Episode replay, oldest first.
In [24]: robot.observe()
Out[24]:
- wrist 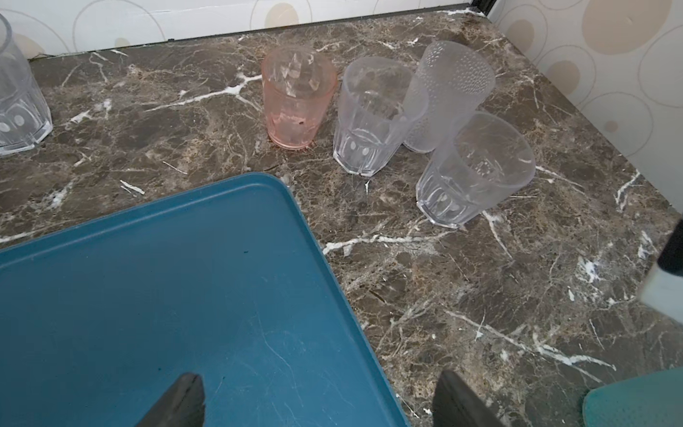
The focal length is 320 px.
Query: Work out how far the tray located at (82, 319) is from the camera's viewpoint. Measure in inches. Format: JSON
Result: {"estimate_in": 9.0}
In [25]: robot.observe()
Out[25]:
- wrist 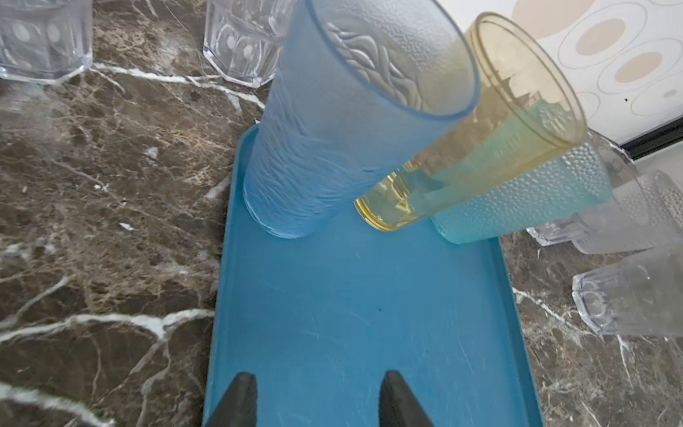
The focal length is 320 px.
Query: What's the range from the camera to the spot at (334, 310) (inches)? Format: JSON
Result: {"estimate_in": 8.9}
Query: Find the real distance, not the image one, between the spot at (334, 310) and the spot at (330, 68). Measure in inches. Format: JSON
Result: {"estimate_in": 6.2}
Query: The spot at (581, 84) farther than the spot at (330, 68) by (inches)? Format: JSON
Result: {"estimate_in": 18.6}
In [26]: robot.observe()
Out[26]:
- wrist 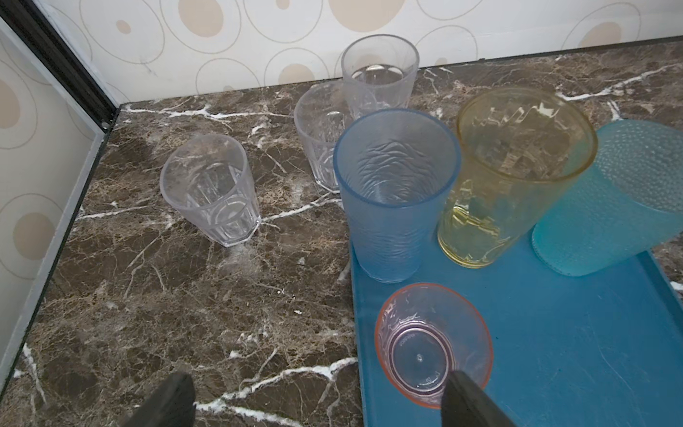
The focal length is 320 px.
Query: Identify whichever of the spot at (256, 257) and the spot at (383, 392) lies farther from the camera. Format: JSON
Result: {"estimate": "spot at (256, 257)"}
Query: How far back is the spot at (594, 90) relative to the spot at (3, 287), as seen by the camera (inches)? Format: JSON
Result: {"estimate_in": 3.3}
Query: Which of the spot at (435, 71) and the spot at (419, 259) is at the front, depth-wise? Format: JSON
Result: {"estimate": "spot at (419, 259)"}
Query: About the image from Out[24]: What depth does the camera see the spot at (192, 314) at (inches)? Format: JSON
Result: {"estimate_in": 9.9}
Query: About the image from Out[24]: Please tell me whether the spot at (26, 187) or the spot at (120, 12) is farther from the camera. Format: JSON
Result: {"estimate": "spot at (120, 12)"}
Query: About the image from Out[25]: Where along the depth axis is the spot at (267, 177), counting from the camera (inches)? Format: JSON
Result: {"estimate_in": 7.3}
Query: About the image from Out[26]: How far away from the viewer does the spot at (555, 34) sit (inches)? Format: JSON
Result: {"estimate_in": 19.3}
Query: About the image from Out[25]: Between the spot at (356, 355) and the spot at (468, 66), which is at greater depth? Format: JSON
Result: {"estimate": "spot at (356, 355)"}
